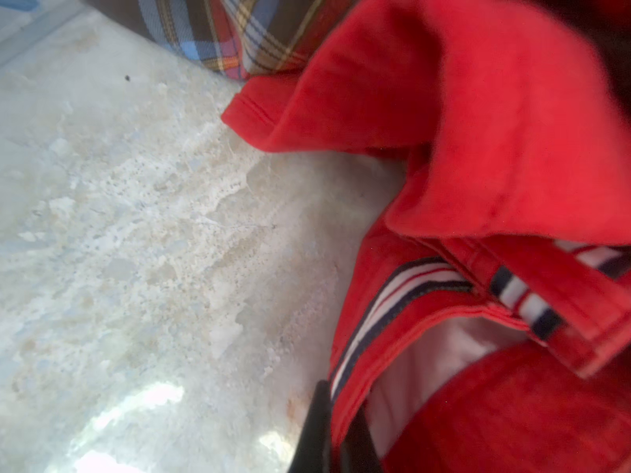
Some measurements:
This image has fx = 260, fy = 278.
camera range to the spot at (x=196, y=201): 137mm
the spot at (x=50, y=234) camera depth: 121mm
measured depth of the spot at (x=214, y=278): 133mm
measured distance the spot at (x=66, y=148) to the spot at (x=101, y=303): 67mm
